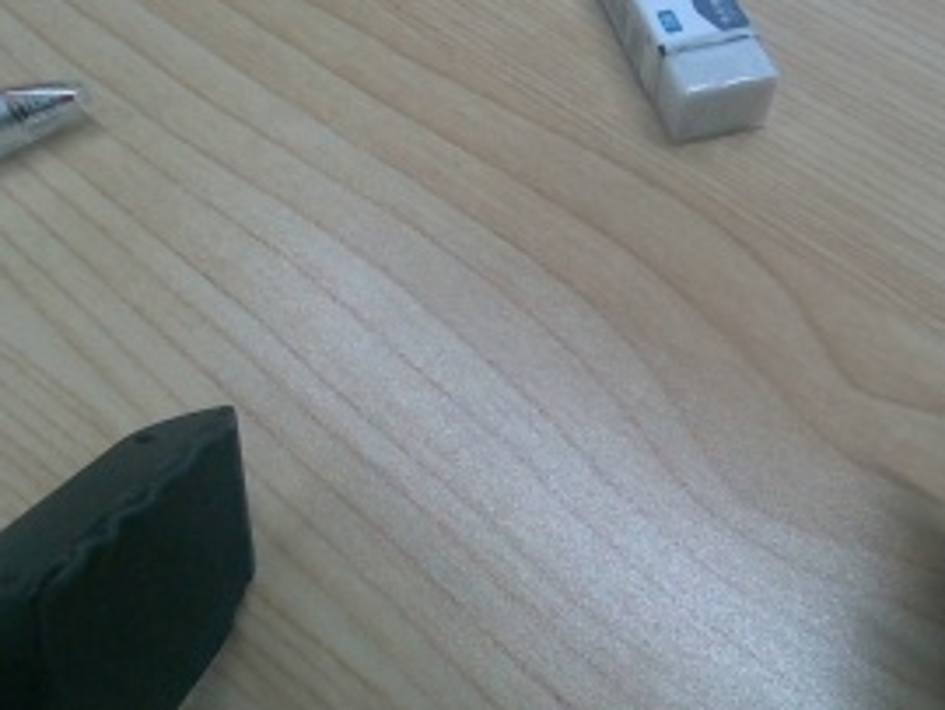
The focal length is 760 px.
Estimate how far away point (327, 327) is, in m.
0.115
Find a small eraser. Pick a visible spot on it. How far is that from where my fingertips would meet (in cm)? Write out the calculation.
Where the fingertips would meet: pixel (594, 438), depth ≈ 11.2 cm
Small eraser: pixel (680, 26), depth ≈ 12.8 cm
Forward = object depth - fingertip depth = 12.8 - 11.2 = 1.6 cm
Right of the fingertips ≈ 1.6 cm
Down from the fingertips ≈ -6.9 cm
Total distance = √(forward² + right² + down²) = √(1.6² + 1.6² + (-6.9)²) = 7.3 cm
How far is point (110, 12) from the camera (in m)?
0.148
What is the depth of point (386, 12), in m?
0.147
